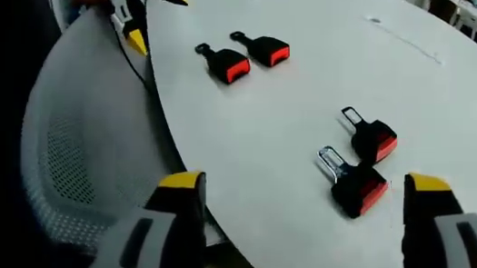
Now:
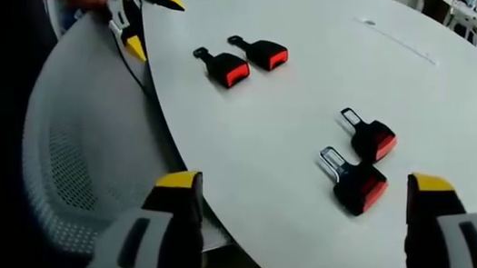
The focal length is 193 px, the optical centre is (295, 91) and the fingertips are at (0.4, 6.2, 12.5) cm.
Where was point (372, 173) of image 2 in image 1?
[371, 175]
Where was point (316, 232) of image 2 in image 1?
[313, 233]
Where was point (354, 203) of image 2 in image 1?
[352, 205]
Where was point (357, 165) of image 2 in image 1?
[356, 166]
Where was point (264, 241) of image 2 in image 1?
[260, 240]
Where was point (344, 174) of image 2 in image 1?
[342, 175]
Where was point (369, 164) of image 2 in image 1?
[368, 166]
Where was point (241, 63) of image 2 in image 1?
[242, 59]
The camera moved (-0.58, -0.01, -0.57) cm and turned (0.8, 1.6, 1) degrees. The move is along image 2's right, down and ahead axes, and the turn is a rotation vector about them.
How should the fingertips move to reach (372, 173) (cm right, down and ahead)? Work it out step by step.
Match in image 1: (371, 175)
Lens distortion: too large to triangulate
Depth by eye ≈ 18.3 cm
Right of the camera ≈ 8.2 cm
Down from the camera ≈ 8.9 cm
From the fingertips = (right, down, depth) - fingertips = (8.2, 8.9, 18.3) - (0.4, 6.2, 12.5) = (7.8, 2.7, 5.8) cm
Would the fingertips close on that exact spot? no
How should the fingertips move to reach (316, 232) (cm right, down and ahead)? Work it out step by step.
Match in image 1: (313, 233)
Lens distortion: too large to triangulate
Depth by eye ≈ 15.8 cm
Right of the camera ≈ 2.1 cm
Down from the camera ≈ 14.3 cm
From the fingertips = (right, down, depth) - fingertips = (2.1, 14.3, 15.8) - (0.4, 6.2, 12.5) = (1.7, 8.1, 3.3) cm
Would the fingertips close on that exact spot? no
